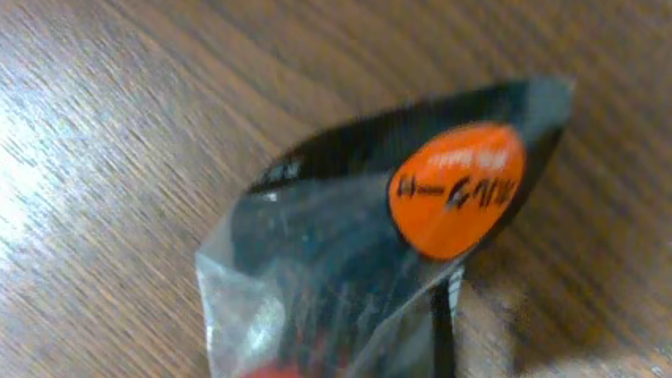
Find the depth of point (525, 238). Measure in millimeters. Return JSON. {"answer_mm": 99}
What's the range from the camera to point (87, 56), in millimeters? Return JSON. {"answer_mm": 121}
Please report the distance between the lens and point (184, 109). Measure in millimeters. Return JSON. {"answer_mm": 116}
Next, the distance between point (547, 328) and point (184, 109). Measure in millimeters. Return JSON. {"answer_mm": 90}
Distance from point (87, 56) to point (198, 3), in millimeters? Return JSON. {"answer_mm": 29}
